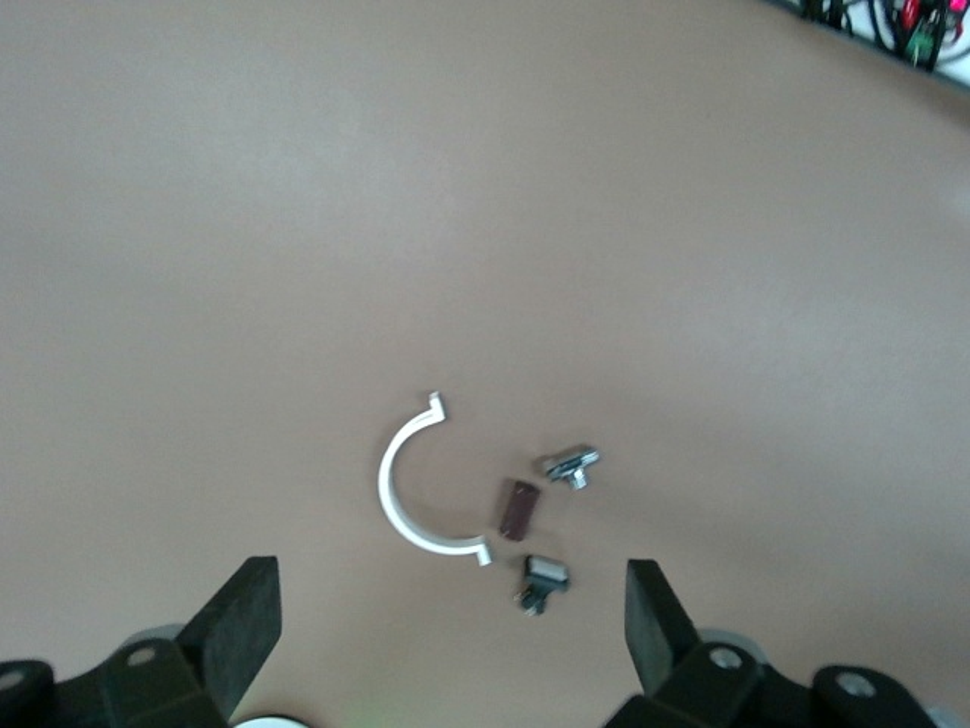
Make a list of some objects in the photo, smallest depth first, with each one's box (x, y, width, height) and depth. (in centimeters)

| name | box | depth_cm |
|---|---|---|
| silver metal fitting | [541, 444, 59, 46] | 63.7 |
| dark brown block | [499, 481, 42, 60] | 63.9 |
| white curved plastic part | [377, 391, 116, 175] | 65.2 |

